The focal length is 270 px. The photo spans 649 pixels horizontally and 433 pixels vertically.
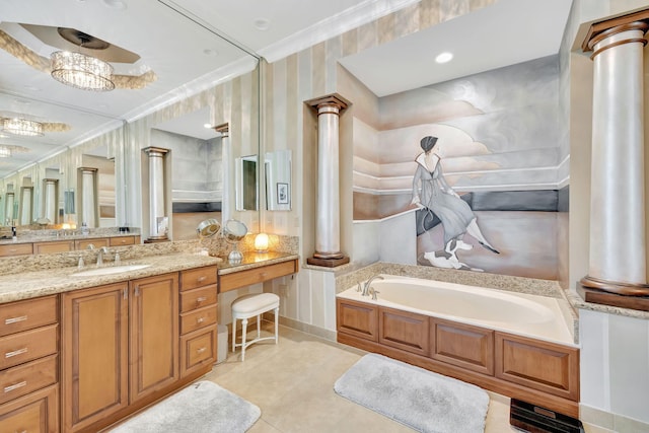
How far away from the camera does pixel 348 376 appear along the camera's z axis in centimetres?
219

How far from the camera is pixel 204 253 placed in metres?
2.71

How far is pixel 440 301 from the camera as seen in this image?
115 inches

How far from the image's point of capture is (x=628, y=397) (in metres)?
1.64

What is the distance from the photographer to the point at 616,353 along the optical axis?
1.65 metres

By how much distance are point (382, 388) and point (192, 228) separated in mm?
2215

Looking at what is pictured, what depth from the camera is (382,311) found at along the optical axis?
2533 millimetres

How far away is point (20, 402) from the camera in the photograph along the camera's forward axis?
1.35 m

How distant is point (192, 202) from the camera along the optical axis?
2764 millimetres

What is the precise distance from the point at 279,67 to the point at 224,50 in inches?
24.0

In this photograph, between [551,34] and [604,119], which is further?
[551,34]

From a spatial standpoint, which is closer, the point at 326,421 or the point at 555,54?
the point at 326,421

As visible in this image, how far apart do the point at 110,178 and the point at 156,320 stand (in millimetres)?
1268

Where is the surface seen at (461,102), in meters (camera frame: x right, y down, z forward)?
(1.56, -1.29, 3.09)

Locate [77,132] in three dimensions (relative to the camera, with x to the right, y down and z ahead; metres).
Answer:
(-1.89, -0.64, 2.08)

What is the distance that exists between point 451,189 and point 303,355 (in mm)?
2410

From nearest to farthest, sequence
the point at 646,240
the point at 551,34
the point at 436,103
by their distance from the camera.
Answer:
the point at 646,240 → the point at 551,34 → the point at 436,103

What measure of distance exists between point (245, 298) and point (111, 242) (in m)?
1.21

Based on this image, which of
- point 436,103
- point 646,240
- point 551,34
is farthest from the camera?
point 436,103

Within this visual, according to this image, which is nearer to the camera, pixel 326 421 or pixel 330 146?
pixel 326 421

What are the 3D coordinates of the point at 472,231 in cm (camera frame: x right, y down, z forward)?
(166, 17, 306)

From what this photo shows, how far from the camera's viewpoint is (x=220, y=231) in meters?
2.93

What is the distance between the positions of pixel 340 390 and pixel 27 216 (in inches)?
99.7
